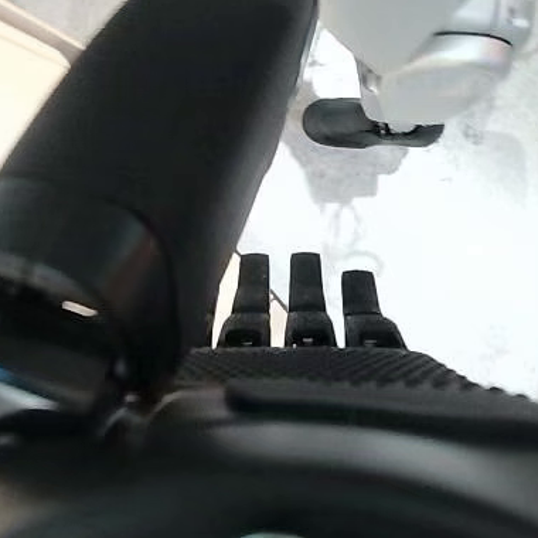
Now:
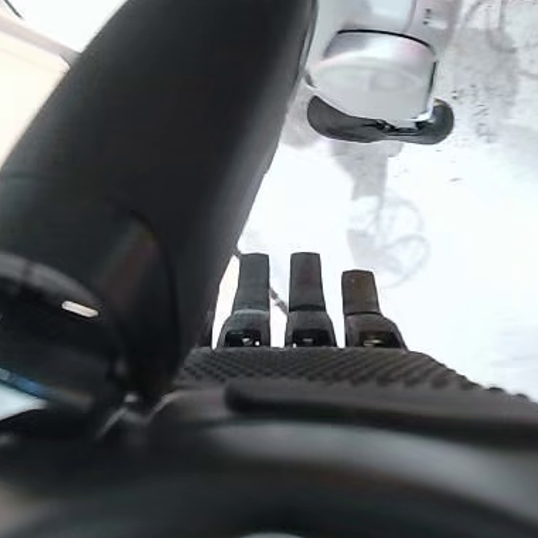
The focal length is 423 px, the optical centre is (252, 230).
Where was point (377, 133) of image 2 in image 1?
[373, 138]
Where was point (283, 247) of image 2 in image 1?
[281, 248]
